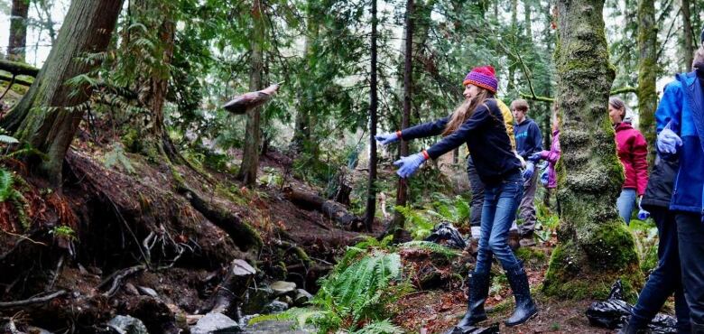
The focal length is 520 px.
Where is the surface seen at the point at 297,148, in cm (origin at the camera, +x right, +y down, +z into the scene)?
(-190, -64, 1814)

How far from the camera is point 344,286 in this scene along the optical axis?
18.1ft

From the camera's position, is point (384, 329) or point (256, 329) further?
point (256, 329)

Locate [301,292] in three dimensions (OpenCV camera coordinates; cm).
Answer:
(-87, 213, 892)

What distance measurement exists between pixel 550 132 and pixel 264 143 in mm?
9962

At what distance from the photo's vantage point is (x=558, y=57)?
5.09 m

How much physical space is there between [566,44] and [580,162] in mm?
1145

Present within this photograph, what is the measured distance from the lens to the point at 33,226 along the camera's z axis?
19.1 ft

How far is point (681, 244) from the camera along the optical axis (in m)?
3.20

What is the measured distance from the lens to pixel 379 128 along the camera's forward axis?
12.5 metres

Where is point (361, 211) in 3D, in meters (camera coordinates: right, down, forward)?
(0.27, 1.26, 14.70)

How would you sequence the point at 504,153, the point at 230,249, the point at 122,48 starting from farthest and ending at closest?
the point at 230,249
the point at 122,48
the point at 504,153

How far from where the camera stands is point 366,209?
12.5 meters

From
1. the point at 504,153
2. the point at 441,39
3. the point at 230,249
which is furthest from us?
the point at 441,39

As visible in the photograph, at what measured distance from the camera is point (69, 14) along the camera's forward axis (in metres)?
5.95

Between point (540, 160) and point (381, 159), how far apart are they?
5.93 meters

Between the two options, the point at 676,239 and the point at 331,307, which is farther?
the point at 331,307

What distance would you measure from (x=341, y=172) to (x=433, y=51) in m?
4.23

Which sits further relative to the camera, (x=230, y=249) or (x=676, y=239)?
(x=230, y=249)

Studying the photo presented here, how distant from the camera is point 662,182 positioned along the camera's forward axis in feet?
11.1

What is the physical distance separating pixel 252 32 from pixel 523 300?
492cm

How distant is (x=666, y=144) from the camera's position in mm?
3199

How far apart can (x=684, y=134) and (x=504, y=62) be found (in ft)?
28.2
